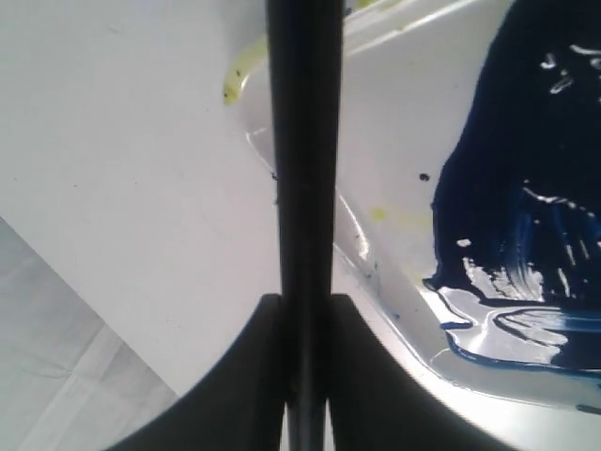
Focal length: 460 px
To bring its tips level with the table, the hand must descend 0.06 metres.
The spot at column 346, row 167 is 0.00 metres above the table.
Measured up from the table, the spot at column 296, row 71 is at 0.06 metres.
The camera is 0.11 metres above the table.
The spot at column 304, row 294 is 0.07 metres above the table.
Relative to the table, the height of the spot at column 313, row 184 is 0.06 metres.
